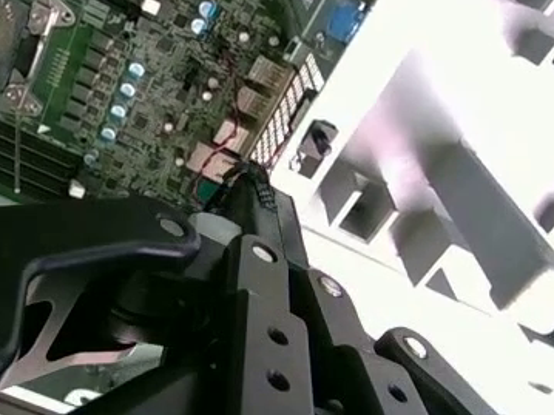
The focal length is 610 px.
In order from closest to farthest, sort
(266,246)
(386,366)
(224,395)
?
(224,395)
(386,366)
(266,246)

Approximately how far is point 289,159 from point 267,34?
14.8 cm

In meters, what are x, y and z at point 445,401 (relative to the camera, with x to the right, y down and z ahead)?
(0.030, 0.035, 0.111)

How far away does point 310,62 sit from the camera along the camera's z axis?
287 millimetres

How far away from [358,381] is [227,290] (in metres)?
0.028

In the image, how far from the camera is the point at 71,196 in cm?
36.1

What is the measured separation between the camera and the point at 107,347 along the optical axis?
0.354ft

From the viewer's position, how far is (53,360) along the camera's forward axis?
0.099 meters

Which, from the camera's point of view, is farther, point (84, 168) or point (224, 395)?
point (84, 168)

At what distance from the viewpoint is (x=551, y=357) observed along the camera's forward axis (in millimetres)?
476

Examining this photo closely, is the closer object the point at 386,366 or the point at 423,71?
the point at 386,366

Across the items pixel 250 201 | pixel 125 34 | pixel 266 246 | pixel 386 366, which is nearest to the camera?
pixel 386 366

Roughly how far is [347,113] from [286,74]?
13.0cm

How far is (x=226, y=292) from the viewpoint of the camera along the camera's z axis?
109 mm

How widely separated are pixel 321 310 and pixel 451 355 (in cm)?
38.1

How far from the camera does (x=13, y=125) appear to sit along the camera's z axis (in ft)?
1.127

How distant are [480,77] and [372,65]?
197 mm

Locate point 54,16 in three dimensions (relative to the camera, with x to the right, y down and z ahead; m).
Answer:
(-0.117, -0.101, 0.317)

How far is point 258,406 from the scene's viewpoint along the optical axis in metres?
0.078

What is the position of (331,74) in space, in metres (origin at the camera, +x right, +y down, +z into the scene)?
(0.016, -0.040, 0.192)

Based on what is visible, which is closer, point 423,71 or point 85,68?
point 85,68

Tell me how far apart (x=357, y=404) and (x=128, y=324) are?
0.140ft

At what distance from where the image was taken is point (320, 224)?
0.406 metres
